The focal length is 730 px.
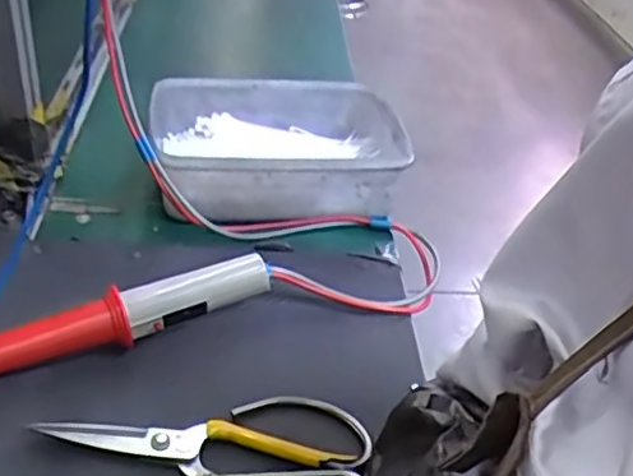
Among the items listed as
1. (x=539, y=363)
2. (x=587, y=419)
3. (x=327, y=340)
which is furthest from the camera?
(x=327, y=340)

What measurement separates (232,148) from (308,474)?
37.8 cm

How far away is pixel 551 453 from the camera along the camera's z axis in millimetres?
212

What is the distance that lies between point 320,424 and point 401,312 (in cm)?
13.4

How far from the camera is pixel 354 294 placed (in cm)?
56.6

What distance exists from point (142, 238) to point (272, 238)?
4.24 inches

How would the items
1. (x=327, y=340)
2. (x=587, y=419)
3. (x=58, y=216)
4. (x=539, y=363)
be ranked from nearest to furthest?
(x=587, y=419) < (x=539, y=363) < (x=327, y=340) < (x=58, y=216)

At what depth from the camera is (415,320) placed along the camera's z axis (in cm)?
55.7

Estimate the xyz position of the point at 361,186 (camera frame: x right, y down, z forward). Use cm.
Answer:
(3.9, -4.3, 62.5)

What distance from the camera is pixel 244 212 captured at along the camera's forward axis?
62.2cm

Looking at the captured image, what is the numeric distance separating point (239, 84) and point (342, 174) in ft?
0.551

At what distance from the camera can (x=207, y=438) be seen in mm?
437

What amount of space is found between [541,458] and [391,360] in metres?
0.342

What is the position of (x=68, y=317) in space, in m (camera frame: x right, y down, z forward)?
(-0.161, 0.051, 0.470)

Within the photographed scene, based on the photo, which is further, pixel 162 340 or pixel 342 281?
pixel 342 281

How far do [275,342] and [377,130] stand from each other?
267 mm

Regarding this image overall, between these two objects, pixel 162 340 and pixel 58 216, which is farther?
pixel 58 216

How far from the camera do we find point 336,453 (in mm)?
439

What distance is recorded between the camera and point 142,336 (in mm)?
490

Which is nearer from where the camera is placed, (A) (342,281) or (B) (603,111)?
(B) (603,111)

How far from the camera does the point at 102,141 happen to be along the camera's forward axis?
0.753 m

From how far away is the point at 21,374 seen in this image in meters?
0.466

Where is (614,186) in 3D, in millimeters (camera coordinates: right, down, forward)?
(91, -16, 224)
